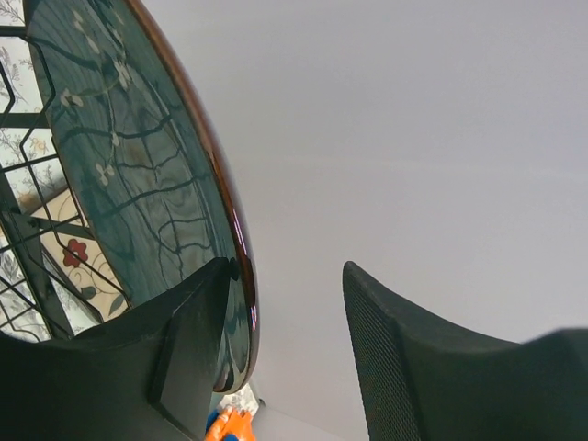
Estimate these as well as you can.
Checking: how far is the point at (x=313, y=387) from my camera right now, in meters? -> 0.877 m
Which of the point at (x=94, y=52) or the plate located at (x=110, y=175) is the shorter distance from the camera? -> The point at (x=94, y=52)
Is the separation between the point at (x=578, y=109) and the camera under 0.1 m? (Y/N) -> N
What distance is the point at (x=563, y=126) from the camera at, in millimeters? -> 352 mm
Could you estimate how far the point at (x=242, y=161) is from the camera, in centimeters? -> 56.0 cm
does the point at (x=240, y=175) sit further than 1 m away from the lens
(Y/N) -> N
